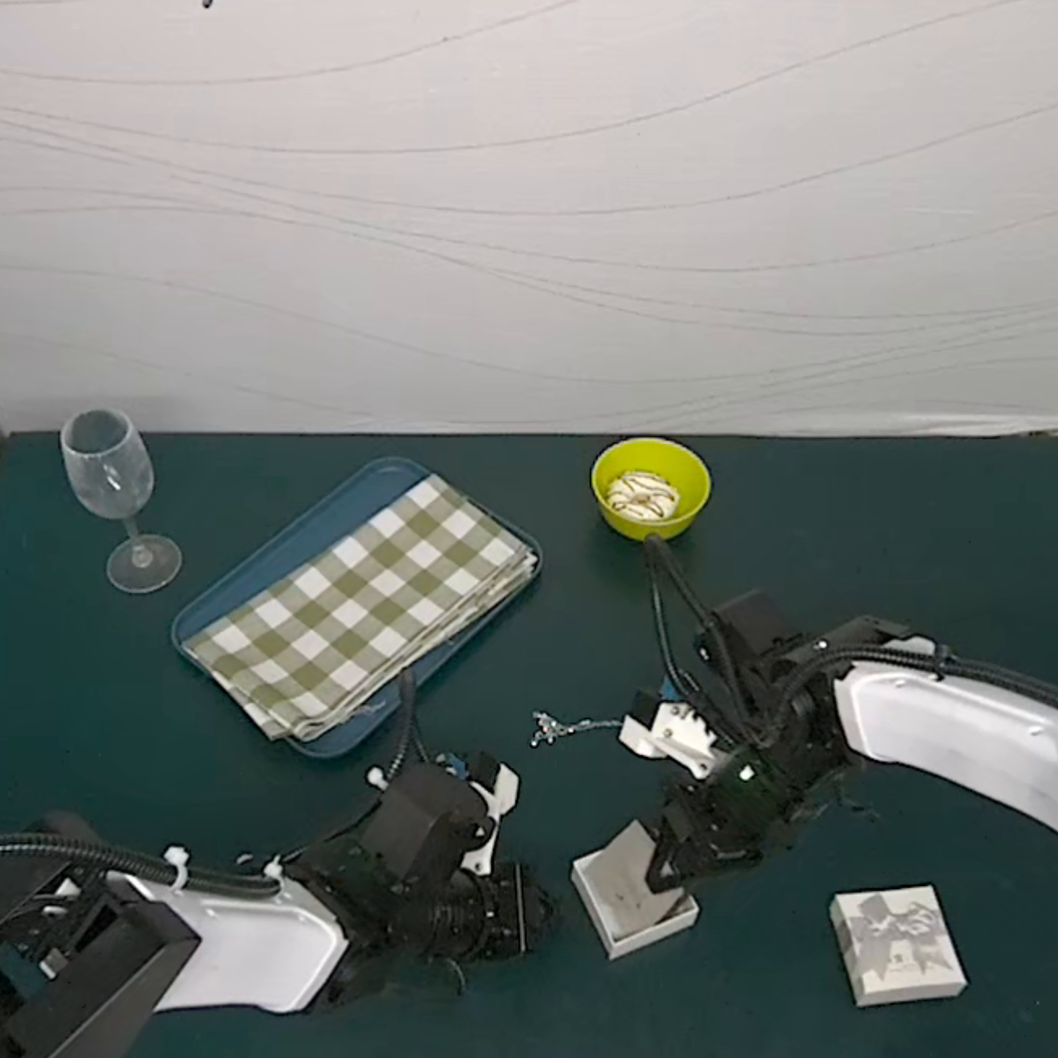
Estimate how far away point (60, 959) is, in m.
0.523
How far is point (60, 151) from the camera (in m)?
1.005
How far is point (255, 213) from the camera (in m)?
1.059
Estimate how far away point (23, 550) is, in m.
1.155
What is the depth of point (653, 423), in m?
1.268
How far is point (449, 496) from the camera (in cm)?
117.0
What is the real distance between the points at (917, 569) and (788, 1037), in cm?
49.5
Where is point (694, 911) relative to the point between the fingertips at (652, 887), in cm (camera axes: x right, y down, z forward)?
3.2, 2.0, 0.5
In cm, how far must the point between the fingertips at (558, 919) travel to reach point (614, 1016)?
8.0
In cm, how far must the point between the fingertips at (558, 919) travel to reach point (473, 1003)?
8.9
